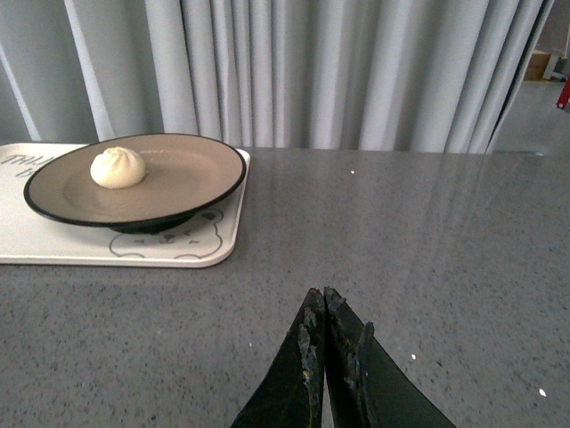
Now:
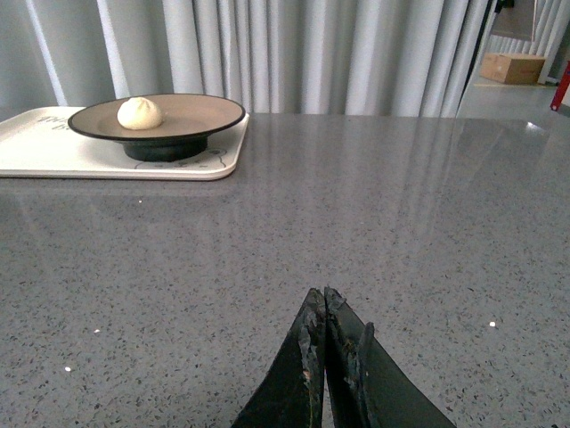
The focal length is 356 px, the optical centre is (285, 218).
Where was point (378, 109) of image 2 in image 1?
[398, 142]
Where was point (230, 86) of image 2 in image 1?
[227, 117]
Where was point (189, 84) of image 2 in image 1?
[180, 114]
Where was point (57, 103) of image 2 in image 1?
[28, 136]
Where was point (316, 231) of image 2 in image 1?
hidden
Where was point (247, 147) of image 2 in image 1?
[247, 206]
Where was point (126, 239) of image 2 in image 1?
[87, 388]
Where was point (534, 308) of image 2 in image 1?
out of view
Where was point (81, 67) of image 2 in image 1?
[54, 95]
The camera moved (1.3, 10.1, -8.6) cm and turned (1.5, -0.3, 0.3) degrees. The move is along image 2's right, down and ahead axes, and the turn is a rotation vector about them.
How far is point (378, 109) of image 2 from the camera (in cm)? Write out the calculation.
Same point in image 1: (398, 142)
Lens distortion: small
With the camera's turn undone = (398, 142) rotated by (-1.5, 0.3, -0.3) degrees = (399, 151)
Disparity in y = 151 - 109 = 42 px
Pixels from centre = 151 - 218 = -67 px
Depth = (focal length * move down - pixels from centre * move ahead) / disparity = (356 * 10.1 - (-67) * (-8.6)) / 42 = (3595.6 - 576.2) / 42 = 3019.4 / 42 = 71.9 cm
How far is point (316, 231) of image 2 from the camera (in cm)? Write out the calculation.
Same point in image 1: hidden, so can't triangulate
Depth by eye: about 33.6 cm
